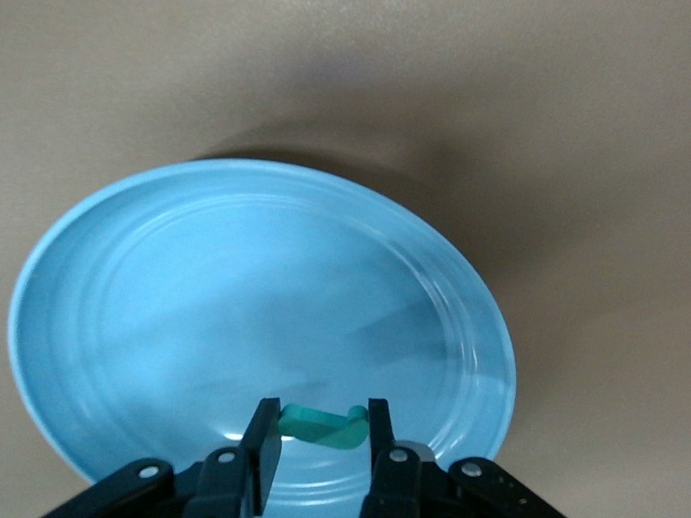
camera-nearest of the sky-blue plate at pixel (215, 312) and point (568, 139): Point (568, 139)
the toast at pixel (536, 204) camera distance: Can't see any toast
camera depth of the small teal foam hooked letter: 0.149 metres
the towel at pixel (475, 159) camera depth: Towel not visible
